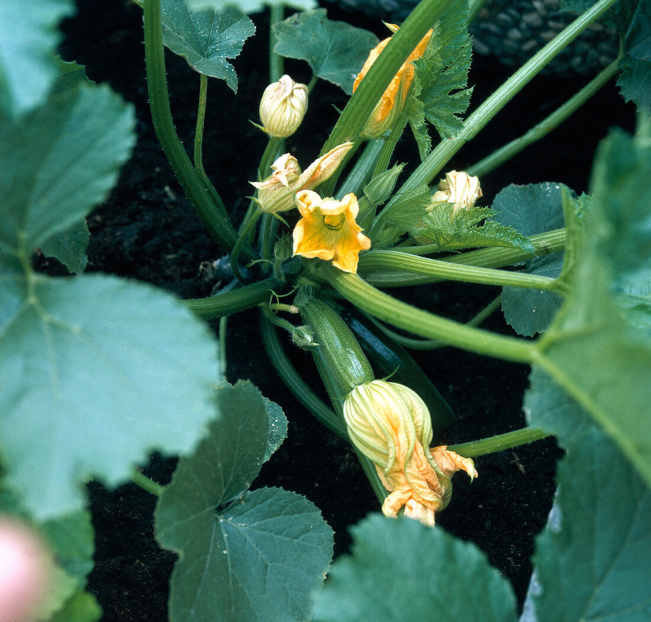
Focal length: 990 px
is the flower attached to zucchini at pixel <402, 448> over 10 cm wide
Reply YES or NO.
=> NO
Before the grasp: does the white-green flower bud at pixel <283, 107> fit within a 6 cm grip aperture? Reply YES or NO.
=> YES
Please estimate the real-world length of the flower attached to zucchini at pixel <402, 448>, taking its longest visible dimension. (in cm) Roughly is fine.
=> approx. 10 cm
